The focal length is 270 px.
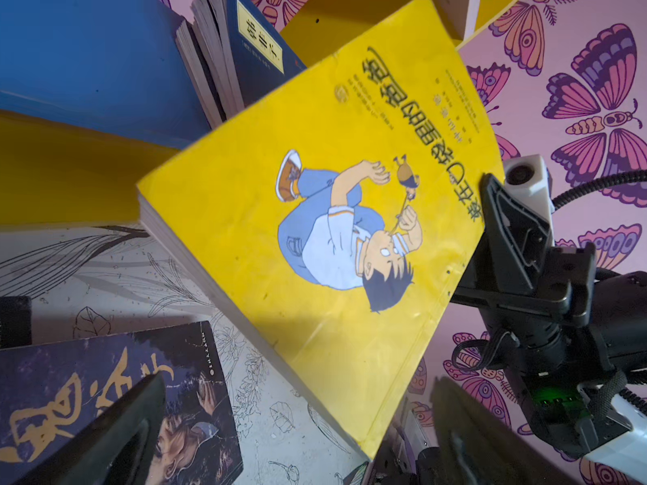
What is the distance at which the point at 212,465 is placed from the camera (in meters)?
0.240

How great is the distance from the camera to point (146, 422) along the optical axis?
7.9 centimetres

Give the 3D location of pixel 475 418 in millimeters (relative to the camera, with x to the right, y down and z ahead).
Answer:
(39, 43, 76)

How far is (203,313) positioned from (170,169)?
0.281m

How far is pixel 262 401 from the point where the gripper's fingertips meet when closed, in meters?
0.299

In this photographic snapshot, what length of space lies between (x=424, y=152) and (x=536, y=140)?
0.598m

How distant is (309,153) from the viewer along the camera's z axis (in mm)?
123

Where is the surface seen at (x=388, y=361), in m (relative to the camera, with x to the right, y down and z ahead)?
(0.031, 0.054, 0.137)

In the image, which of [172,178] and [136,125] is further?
[136,125]

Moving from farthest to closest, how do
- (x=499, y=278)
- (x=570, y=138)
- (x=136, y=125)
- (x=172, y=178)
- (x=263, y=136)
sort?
(x=570, y=138)
(x=499, y=278)
(x=136, y=125)
(x=263, y=136)
(x=172, y=178)

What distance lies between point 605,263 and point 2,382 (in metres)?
0.828

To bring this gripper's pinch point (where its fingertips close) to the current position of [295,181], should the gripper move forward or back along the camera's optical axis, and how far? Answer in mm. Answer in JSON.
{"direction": "forward", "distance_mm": 24}

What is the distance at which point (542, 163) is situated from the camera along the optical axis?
26.1 centimetres

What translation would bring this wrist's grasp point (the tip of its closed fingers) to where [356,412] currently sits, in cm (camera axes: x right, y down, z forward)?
(2.5, 2.2, 3.0)

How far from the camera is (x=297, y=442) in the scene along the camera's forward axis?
1.199 ft

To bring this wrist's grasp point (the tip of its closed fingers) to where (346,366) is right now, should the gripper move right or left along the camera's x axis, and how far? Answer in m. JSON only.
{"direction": "right", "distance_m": 0.020}

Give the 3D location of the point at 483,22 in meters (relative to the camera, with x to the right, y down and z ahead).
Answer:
(0.184, -0.239, 0.330)

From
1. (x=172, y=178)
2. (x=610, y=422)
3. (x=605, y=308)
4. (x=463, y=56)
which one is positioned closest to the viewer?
(x=172, y=178)

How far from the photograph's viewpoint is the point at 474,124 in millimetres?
195

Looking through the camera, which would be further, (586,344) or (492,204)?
(586,344)

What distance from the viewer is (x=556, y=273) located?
8.25 inches

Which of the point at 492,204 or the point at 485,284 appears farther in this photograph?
the point at 485,284

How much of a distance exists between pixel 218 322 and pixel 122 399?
28.4 centimetres

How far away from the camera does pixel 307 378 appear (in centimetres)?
11.3

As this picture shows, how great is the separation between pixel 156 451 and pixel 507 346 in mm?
303

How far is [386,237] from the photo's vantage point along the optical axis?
0.145m

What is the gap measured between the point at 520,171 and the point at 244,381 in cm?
36.7
